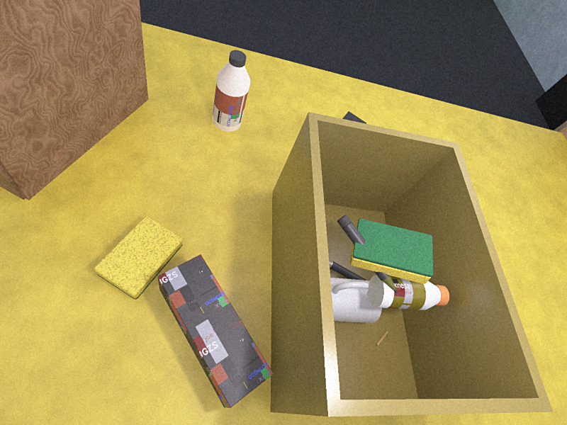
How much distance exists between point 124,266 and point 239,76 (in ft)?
1.258

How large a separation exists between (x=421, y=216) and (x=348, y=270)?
16.2 cm

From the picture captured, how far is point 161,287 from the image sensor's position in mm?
478

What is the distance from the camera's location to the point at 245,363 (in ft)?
1.448

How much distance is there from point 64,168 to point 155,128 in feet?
0.590

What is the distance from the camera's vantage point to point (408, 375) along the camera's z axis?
0.560 meters

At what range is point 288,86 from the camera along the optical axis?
2.765 feet

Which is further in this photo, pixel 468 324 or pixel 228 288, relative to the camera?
pixel 228 288

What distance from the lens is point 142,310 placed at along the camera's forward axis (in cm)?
50.1

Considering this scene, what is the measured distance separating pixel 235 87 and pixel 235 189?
0.190m

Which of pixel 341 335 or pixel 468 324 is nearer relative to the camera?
pixel 468 324

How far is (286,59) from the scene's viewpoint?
1924 mm

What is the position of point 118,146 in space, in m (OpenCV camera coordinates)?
(-0.310, -0.125, 0.627)

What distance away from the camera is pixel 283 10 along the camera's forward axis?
2161mm

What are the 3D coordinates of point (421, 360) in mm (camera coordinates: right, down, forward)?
(227, 244, 549)

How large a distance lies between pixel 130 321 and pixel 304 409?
286 millimetres

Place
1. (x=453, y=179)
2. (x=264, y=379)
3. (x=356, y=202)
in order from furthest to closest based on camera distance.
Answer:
(x=356, y=202), (x=453, y=179), (x=264, y=379)

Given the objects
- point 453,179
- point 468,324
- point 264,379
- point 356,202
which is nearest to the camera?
point 264,379

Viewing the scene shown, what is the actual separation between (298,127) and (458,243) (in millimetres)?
434

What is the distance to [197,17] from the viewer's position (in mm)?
1889

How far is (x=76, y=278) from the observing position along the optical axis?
49.8 centimetres

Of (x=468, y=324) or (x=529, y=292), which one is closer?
(x=468, y=324)

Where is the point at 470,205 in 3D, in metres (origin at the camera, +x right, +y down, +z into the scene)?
(0.275, -0.010, 0.488)
